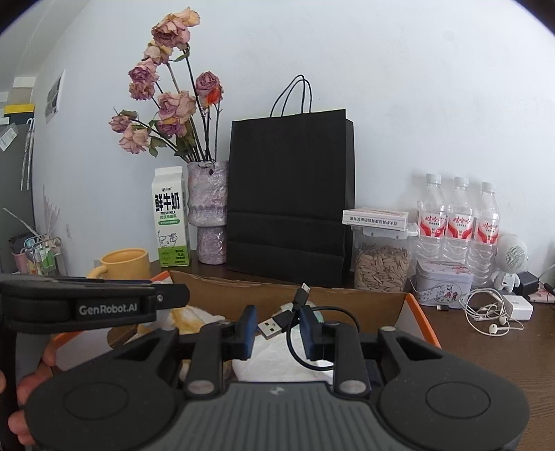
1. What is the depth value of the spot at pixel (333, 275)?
about 0.467m
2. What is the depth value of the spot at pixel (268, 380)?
about 0.166m
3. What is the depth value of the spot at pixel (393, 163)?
about 0.477m
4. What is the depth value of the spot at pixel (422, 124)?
about 0.427m
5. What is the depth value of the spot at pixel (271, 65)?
about 0.518m
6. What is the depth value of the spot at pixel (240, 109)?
about 0.580m
